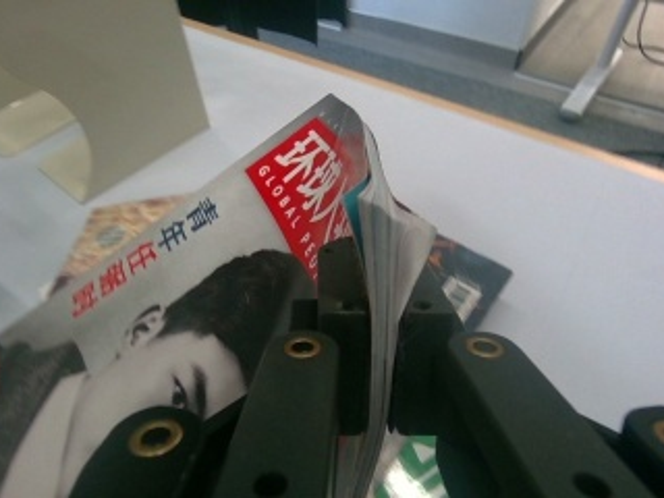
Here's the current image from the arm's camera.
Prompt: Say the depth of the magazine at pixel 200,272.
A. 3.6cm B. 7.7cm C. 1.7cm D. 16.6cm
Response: D

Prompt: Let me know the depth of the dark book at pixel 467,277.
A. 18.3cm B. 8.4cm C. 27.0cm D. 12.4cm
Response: C

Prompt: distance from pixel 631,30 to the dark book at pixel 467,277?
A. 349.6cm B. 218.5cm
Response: B

